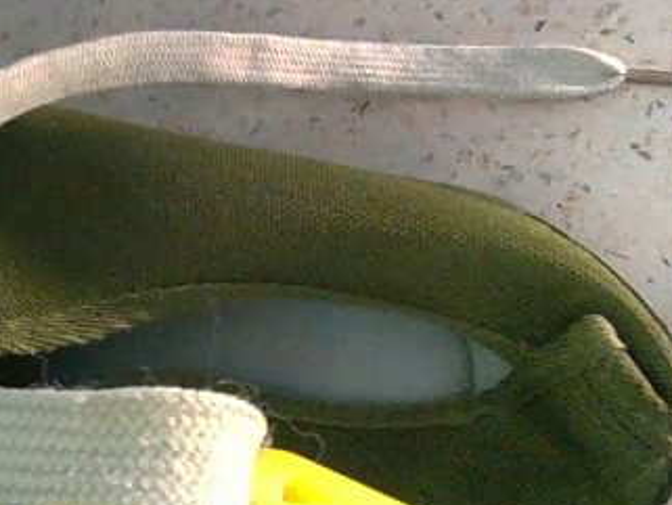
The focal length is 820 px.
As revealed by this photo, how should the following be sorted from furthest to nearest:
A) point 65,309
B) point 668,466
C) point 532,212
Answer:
point 532,212, point 65,309, point 668,466

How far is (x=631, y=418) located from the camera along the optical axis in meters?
0.13

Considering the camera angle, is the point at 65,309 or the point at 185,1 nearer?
the point at 65,309

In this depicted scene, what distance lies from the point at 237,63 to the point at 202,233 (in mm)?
61

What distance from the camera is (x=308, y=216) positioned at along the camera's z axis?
146 mm

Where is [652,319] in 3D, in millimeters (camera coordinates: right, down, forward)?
(49, 10, 135)

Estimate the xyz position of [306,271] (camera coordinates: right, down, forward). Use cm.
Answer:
(-0.6, 0.3, 14.6)

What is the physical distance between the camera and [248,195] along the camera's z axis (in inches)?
5.84

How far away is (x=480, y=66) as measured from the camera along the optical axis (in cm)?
19.1

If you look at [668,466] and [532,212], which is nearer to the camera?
[668,466]

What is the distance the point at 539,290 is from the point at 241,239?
52 mm

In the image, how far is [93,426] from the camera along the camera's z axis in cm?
7.6

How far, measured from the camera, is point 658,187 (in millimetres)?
185

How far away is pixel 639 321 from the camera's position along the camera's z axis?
13.4 centimetres

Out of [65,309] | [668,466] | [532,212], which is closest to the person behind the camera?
[668,466]

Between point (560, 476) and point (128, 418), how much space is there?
89mm

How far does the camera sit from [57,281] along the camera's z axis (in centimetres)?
15.4

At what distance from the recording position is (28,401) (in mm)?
79

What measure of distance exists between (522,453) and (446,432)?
0.01 m

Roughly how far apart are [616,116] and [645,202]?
2.0cm

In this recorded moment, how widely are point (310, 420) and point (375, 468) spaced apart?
0.049 feet

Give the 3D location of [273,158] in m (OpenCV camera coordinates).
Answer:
(-0.012, -0.018, 0.151)

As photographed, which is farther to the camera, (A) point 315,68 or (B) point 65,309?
(A) point 315,68
